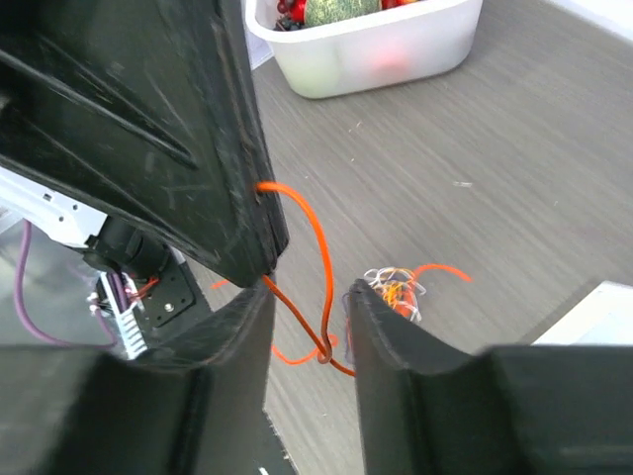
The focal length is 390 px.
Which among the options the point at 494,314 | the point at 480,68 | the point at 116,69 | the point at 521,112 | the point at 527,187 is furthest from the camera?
the point at 480,68

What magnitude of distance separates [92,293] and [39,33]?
1.898 ft

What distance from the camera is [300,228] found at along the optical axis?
21.53 inches

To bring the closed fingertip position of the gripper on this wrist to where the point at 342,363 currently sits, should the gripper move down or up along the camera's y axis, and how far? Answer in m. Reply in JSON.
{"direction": "down", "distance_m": 0.131}

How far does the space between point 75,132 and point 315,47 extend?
1.583ft

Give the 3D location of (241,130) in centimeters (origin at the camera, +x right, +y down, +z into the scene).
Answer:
(-1.8, -2.5, 9.1)

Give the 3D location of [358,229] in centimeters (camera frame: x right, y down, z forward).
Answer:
(5.5, -1.1, 52.4)

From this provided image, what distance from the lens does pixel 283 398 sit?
457mm

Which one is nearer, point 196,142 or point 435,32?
point 196,142

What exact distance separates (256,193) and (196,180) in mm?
15

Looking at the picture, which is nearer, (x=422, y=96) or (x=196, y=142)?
(x=196, y=142)

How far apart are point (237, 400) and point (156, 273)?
0.516m

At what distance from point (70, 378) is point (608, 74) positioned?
0.697 metres

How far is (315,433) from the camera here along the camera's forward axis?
432mm

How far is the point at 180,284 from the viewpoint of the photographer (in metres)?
0.547

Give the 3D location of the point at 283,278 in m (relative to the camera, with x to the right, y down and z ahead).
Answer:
(-0.047, 0.056, 0.521)

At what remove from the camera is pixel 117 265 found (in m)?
0.479

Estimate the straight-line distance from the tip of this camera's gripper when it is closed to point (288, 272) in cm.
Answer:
37.7

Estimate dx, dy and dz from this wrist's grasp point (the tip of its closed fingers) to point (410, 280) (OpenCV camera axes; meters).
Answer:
(0.117, 0.035, 0.328)

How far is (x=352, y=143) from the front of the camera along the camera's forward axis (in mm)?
586

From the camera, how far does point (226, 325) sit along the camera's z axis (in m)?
0.094

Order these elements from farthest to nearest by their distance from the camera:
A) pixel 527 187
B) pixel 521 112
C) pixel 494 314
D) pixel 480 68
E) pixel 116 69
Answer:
pixel 480 68, pixel 521 112, pixel 527 187, pixel 494 314, pixel 116 69

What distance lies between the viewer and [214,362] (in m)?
0.067

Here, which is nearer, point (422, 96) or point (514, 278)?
point (514, 278)

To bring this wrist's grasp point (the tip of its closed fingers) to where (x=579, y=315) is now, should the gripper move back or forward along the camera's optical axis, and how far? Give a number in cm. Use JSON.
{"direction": "forward", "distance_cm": 23.6}

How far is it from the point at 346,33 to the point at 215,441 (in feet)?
1.706

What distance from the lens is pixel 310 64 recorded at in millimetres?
555
